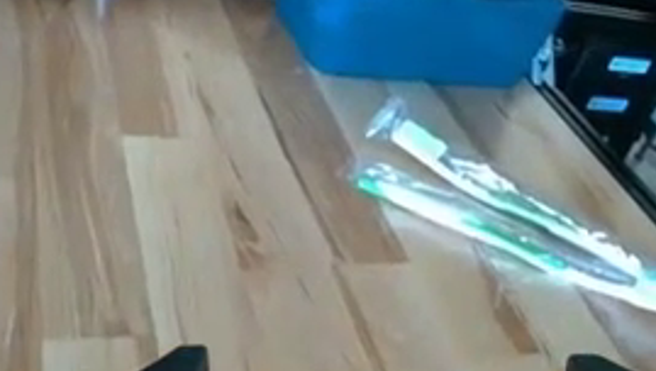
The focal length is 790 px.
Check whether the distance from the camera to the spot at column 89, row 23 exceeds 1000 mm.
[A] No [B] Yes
A
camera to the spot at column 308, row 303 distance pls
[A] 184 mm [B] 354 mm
B
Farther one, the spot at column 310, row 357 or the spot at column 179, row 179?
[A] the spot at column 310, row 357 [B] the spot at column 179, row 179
B
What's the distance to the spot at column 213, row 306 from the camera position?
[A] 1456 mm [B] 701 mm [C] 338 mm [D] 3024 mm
C
